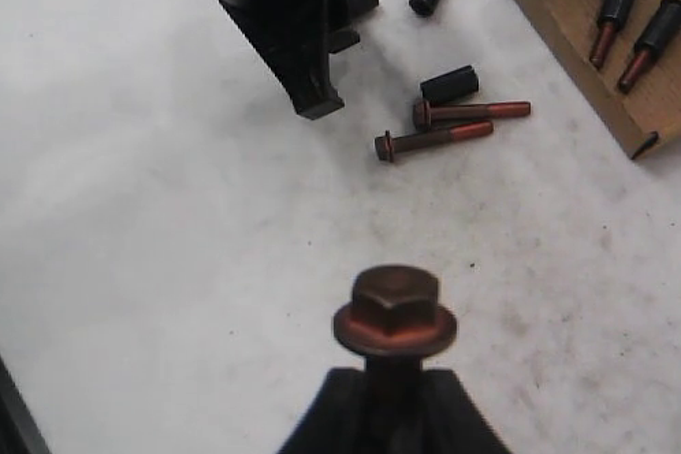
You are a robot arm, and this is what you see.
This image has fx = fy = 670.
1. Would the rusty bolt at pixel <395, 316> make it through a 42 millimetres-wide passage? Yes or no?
yes
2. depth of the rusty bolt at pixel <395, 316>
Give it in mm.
It's 100 millimetres away.
